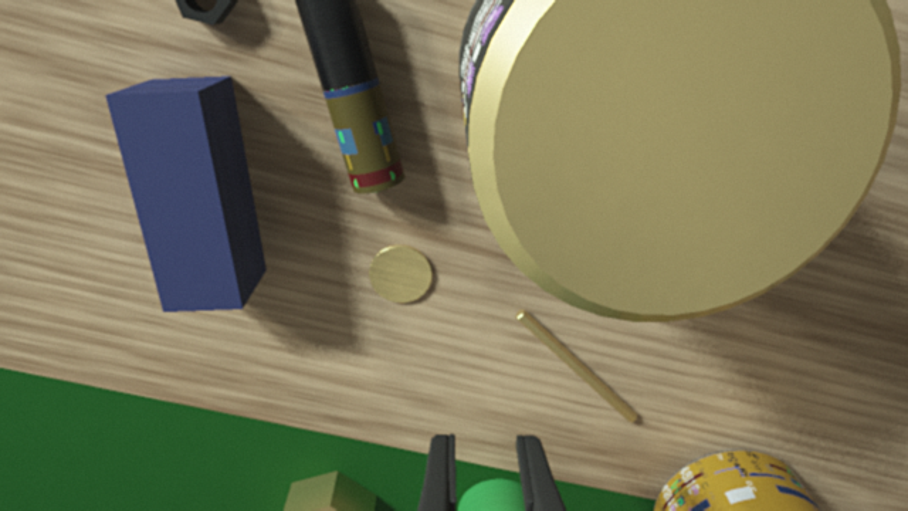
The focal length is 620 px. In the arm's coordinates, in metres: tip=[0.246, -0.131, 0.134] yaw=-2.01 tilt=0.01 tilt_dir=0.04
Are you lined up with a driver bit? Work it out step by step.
Driver bit: at (575, 365)
Where the gripper would land: (474, 310)
Error right in the image ≈ 0.041 m
Error up in the image ≈ -0.022 m
Image right, in the arm's axes = (cos(yaw), sin(yaw)) = (cos(-2.01), sin(-2.01)) = (-0.425, -0.905)
Image up, in the arm's axes = (-sin(yaw), cos(yaw)) = (0.905, -0.425)
Move = error right × image right + error up × image up = 0.041 × (-0.425, -0.905) + (-0.022) × (0.905, -0.425) = (-0.037, -0.028) m
Goal = tip + move = (0.246, -0.131) + (-0.037, -0.028) = (0.209, -0.159) m
Length of the move = √((-0.037)² + (-0.028)²) = 0.046 m
Lined up (within 0.02 m)? 0.046 ≥ 0.02, so no
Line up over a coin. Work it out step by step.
Coin: at (400, 273)
Where the gripper would land: (474, 310)
Error right in the image ≈ -0.029 m
Error up in the image ≈ 0.017 m
Image right, in the arm's axes = (cos(yaw), sin(yaw)) = (cos(-2.01), sin(-2.01)) = (-0.425, -0.905)
Image up, in the arm's axes = (-sin(yaw), cos(yaw)) = (0.905, -0.425)
Move = error right × image right + error up × image up = -0.029 × (-0.425, -0.905) + 0.017 × (0.905, -0.425) = (0.028, 0.019) m
Goal = tip + move = (0.246, -0.131) + (0.028, 0.019) = (0.274, -0.112) m
Length of the move = √(0.028² + 0.019²) = 0.034 m
Lined up to begin with (within 0.02 m)? 0.034 ≥ 0.02, so no
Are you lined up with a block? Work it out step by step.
Block: at (190, 190)
Where the gripper would land: (474, 310)
Error right in the image ≈ -0.091 m
Error up in the image ≈ 0.058 m
Image right, in the arm's axes = (cos(yaw), sin(yaw)) = (cos(-2.01), sin(-2.01)) = (-0.425, -0.905)
Image up, in the arm's axes = (-sin(yaw), cos(yaw)) = (0.905, -0.425)
Move = error right × image right + error up × image up = -0.091 × (-0.425, -0.905) + 0.058 × (0.905, -0.425) = (0.091, 0.058) m
Goal = tip + move = (0.246, -0.131) + (0.091, 0.058) = (0.337, -0.073) m
Length of the move = √(0.091² + 0.058²) = 0.108 m
Lined up (within 0.02 m)? 0.108 ≥ 0.02, so no
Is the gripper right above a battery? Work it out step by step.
Battery: at (352, 92)
Where the gripper would land: (474, 310)
Error right in the image ≈ -0.043 m
Error up in the image ≈ 0.086 m
Image right, in the arm's axes = (cos(yaw), sin(yaw)) = (cos(-2.01), sin(-2.01)) = (-0.425, -0.905)
Image up, in the arm's axes = (-sin(yaw), cos(yaw)) = (0.905, -0.425)
Move = error right × image right + error up × image up = -0.043 × (-0.425, -0.905) + 0.086 × (0.905, -0.425) = (0.096, 0.002) m
Goal = tip + move = (0.246, -0.131) + (0.096, 0.002) = (0.342, -0.129) m
Length of the move = √(0.096² + 0.002²) = 0.096 m
Lined up (within 0.02 m)? 0.096 ≥ 0.02, so no
